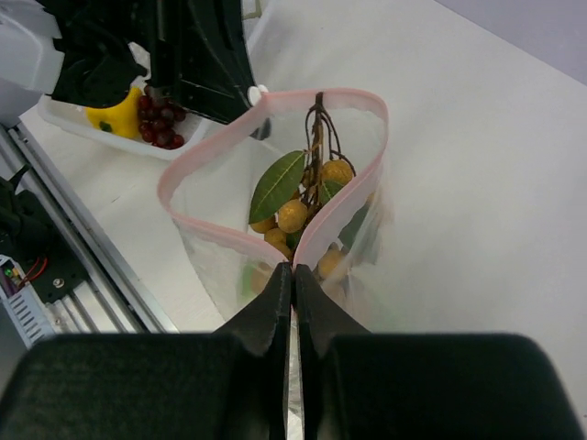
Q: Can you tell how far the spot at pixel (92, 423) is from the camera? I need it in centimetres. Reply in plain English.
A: The spot at pixel (92, 423) has a depth from the camera of 3.0 cm.
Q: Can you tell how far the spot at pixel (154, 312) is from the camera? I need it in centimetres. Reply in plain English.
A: The spot at pixel (154, 312) has a depth from the camera of 49.5 cm.
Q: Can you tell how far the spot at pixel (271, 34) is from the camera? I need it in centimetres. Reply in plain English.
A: The spot at pixel (271, 34) has a depth from the camera of 66.0 cm.
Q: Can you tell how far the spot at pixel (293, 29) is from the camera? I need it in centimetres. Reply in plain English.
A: The spot at pixel (293, 29) has a depth from the camera of 65.8 cm.
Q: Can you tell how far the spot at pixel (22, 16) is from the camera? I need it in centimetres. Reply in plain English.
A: The spot at pixel (22, 16) has a depth from the camera of 28.7 cm.
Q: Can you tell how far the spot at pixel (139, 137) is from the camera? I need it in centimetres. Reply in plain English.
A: The spot at pixel (139, 137) has a depth from the camera of 58.7 cm.
